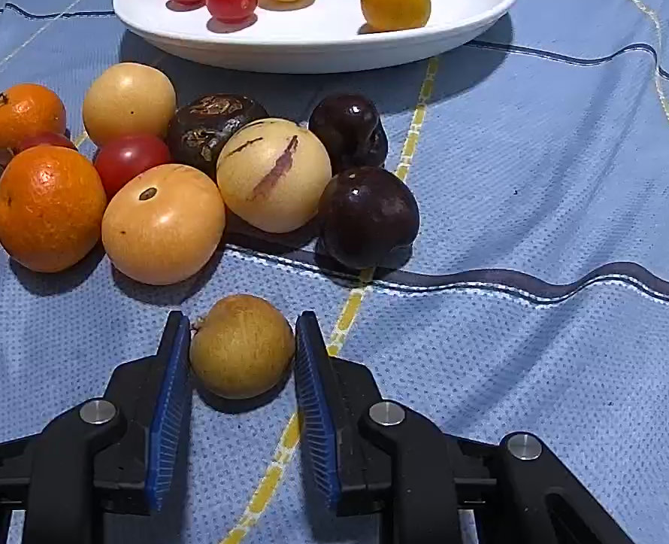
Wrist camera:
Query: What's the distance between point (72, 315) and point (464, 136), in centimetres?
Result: 17.4
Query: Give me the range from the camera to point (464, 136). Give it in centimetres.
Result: 19.1
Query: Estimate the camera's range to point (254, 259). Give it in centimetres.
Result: 15.9
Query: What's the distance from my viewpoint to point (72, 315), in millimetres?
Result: 146
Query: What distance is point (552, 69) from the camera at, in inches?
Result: 8.6
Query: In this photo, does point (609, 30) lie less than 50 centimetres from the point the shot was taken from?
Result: Yes
